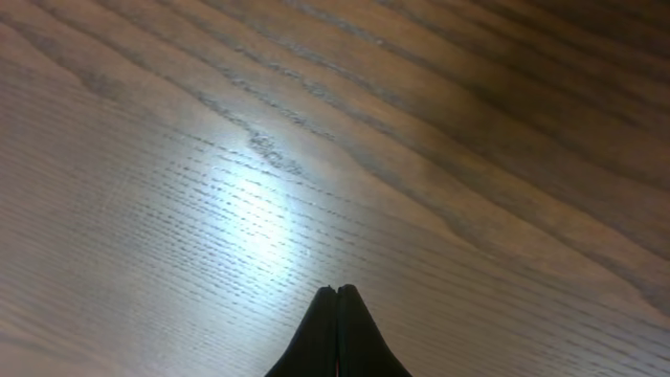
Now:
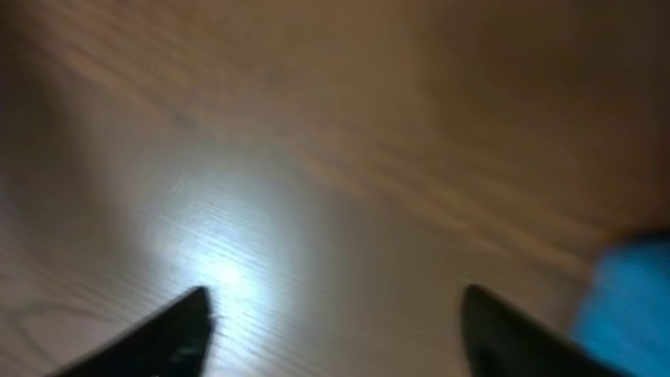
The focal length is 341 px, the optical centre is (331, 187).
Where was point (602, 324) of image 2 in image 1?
out of view
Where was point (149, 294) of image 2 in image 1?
[104, 332]
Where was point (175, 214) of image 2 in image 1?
[116, 230]
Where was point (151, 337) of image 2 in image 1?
on the gripper
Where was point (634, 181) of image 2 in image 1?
out of view
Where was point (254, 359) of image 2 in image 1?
out of view
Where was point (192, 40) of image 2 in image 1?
out of view
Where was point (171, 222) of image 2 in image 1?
[112, 242]
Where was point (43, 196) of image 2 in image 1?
out of view
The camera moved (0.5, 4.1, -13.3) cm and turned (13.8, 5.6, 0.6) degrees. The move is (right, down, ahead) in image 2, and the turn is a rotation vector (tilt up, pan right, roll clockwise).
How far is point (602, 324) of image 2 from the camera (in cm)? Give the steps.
Same point in image 1: out of view, so can't triangulate
Depth by eye ≈ 24.4 cm
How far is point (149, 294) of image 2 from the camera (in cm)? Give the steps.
Same point in image 1: (104, 332)
Lens distortion: small
Corrected for the turn = (104, 332) rotated by (-13.8, -5.6, -0.6) degrees = (12, 464)
Parallax in y = 464 - 294 = 170 px
Pixels from centre = 464 - 187 = 277 px
Depth = (focal length * move down - pixels from centre * move ahead) / parallax = (341 * 4.1 - 277 * (-13.3)) / 170 = (1398.1 - (-3684.1)) / 170 = 5082.2 / 170 = 29.9 cm
